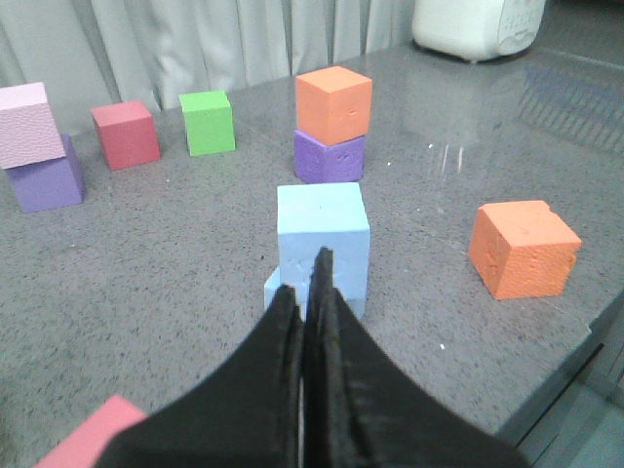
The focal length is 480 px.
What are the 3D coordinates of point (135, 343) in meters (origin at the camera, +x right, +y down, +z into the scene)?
(-0.139, 0.103, 0.377)

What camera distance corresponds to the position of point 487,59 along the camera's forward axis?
0.95m

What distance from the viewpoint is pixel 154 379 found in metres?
0.35

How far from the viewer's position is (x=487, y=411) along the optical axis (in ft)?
1.08

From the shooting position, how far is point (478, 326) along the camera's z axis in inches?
15.38

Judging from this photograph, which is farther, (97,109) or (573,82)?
(573,82)

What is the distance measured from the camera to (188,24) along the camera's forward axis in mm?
722

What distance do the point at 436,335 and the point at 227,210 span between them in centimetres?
26.2

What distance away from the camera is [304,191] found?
338mm

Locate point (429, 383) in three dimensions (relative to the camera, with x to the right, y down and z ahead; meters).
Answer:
(0.084, 0.124, 0.347)

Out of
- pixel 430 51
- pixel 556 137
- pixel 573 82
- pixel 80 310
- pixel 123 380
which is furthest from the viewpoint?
pixel 430 51

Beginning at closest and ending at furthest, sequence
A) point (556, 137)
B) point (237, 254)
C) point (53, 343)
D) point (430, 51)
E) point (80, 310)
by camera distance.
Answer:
point (53, 343) < point (80, 310) < point (237, 254) < point (556, 137) < point (430, 51)

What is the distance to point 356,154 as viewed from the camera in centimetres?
55.4

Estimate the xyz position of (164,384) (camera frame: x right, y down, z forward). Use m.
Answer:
(-0.107, 0.124, 0.346)

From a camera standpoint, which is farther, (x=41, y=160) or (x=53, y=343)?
(x=41, y=160)

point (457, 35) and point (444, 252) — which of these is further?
point (457, 35)

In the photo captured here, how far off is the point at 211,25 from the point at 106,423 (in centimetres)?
64.0

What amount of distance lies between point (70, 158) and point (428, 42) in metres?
0.71

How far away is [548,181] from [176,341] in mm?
457

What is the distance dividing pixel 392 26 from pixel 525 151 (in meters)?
0.50

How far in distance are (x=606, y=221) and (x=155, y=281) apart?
0.46 meters

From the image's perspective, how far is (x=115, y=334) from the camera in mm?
384

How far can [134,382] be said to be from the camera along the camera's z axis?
34.8cm
